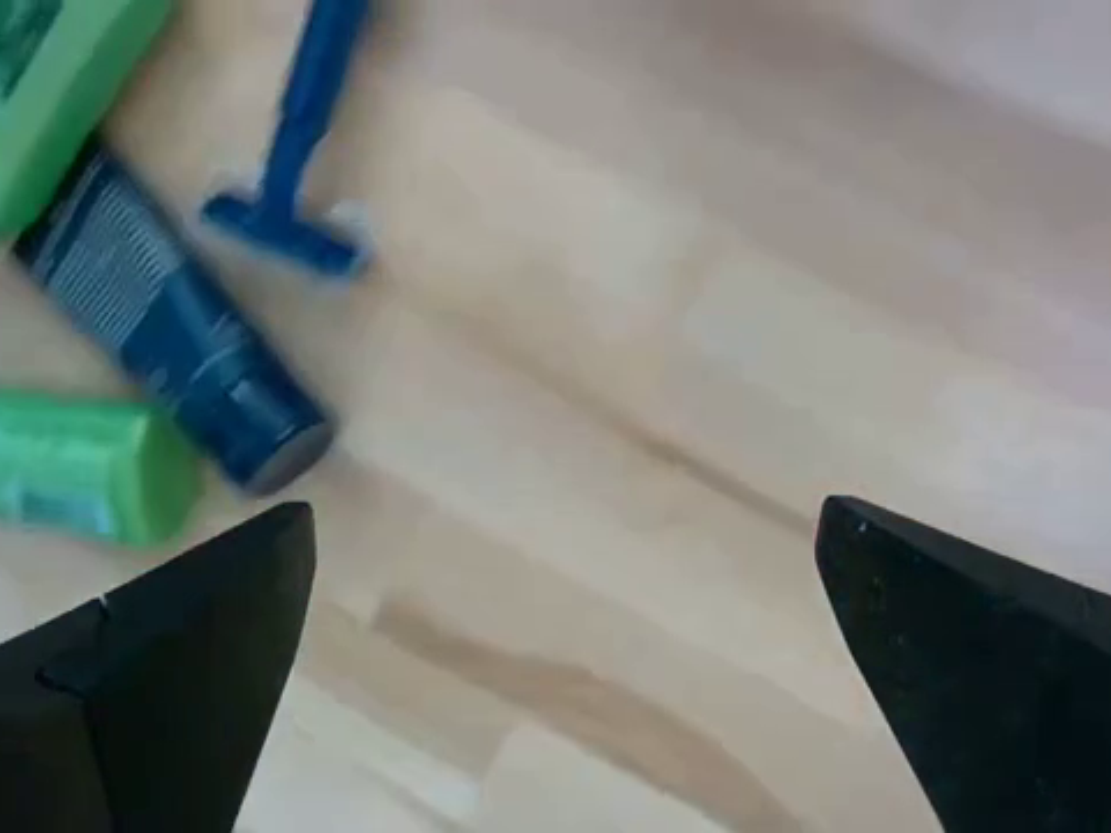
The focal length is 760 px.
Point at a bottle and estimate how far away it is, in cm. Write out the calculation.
Location: (15, 454)
Edges: (9, 520), (33, 395)
Apparent size = √((33 − 9)² + (520 − 395)²) = 127 px
Actual size ≈ 3.3 cm
Depth = focal length × actual size ÷ apparent size = 760 × 3.3 ÷ 127 = 19.7 cm
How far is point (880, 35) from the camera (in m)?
0.144
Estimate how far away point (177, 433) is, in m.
0.194
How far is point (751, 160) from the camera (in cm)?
15.6
